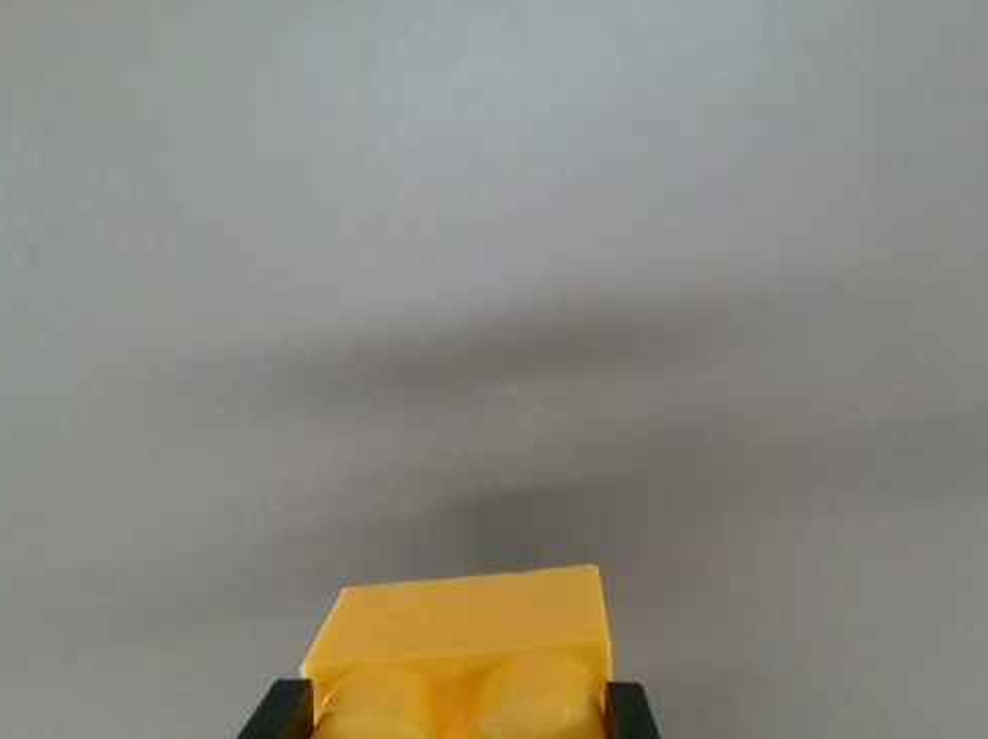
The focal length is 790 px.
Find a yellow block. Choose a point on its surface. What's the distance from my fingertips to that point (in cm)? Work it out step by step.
Where the fingertips would meet: at (457, 720), depth ≈ 16.4 cm
Yellow block: at (453, 683), depth ≈ 15.0 cm
Ahead = object depth − fingertip depth = 15.0 − 16.4 = -1.4 cm
Right of the fingertips ≈ 0.0 cm
Down from the fingertips ≈ -1.3 cm
Straight-line distance = √(ahead² + right² + down²) = √((-1.4)² + 0.0² + (-1.3)²) = 1.9 cm
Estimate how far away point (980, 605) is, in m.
0.335
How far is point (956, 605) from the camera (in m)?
0.335
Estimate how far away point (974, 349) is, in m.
0.305
